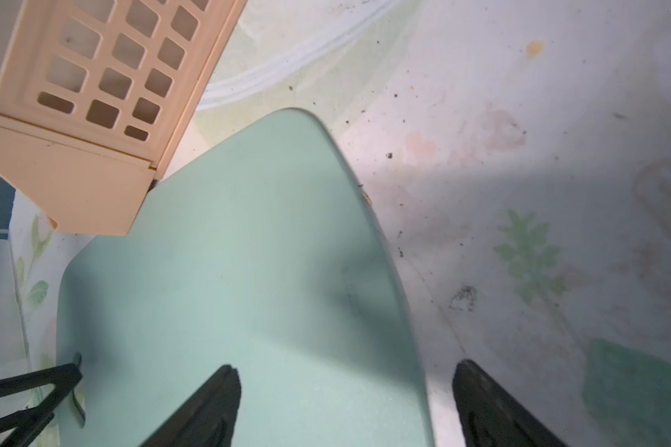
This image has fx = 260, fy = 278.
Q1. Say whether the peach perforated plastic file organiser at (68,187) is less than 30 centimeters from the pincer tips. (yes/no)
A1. Yes

